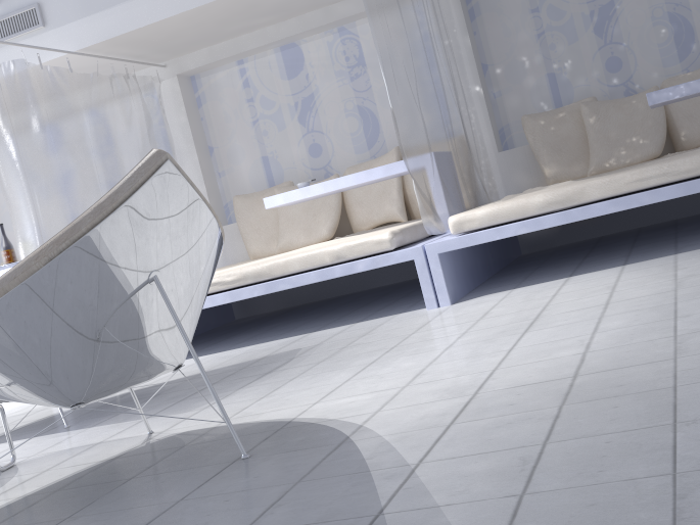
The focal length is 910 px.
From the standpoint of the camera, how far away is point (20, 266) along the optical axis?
6.56 feet

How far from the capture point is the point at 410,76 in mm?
4661

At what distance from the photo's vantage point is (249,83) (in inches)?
268

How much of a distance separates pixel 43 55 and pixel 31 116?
2.94 feet

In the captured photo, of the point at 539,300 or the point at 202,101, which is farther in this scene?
the point at 202,101

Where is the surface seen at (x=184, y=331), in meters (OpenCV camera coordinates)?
(-0.40, 0.17, 2.20)

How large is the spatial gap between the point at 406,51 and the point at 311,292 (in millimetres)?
2418

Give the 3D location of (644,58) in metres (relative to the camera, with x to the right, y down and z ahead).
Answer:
(1.92, -1.33, 5.82)

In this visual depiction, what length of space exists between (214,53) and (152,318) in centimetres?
471

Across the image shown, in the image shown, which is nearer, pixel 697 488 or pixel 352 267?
pixel 697 488

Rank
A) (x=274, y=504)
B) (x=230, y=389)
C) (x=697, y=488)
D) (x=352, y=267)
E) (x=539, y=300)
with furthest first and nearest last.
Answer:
(x=352, y=267)
(x=539, y=300)
(x=230, y=389)
(x=274, y=504)
(x=697, y=488)

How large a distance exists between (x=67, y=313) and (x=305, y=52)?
483 cm

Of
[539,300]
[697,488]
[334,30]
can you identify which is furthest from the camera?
[334,30]

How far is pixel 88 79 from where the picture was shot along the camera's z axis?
5909 mm

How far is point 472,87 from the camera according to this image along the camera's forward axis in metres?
6.03

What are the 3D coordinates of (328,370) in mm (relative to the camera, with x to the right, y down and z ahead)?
(-74, 374, 3170)

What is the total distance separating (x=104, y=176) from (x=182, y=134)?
107 centimetres

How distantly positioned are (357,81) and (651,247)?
9.27 ft

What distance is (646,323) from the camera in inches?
98.9

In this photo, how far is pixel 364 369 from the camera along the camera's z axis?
2.99 meters

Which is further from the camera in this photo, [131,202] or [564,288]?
[564,288]

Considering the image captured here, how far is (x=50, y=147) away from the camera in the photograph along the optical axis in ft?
17.5

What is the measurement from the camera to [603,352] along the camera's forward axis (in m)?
2.27
